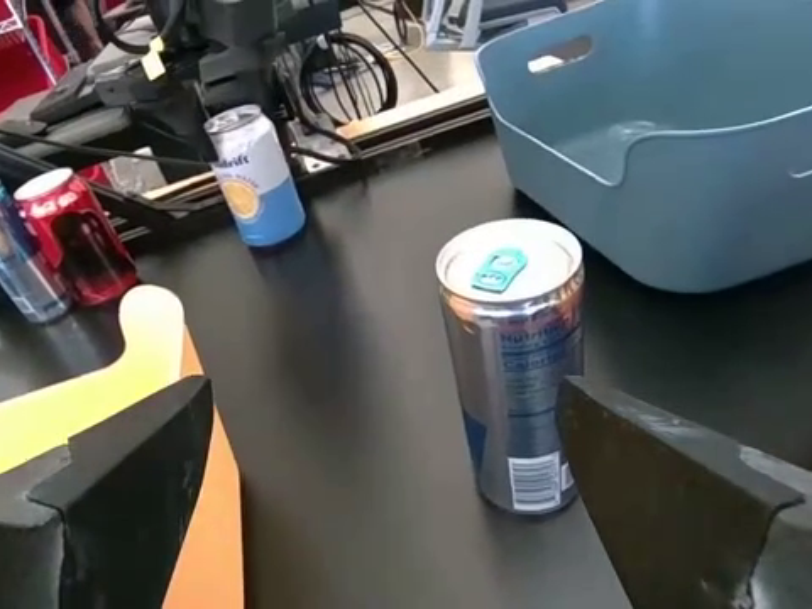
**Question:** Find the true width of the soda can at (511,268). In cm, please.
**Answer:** 5.0 centimeters, roughly.

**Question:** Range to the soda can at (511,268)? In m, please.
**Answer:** Its depth is about 0.204 meters.

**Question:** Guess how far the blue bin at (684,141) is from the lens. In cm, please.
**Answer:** It's about 27.0 centimeters away.

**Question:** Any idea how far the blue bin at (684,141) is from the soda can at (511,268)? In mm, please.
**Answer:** Around 142 millimeters.

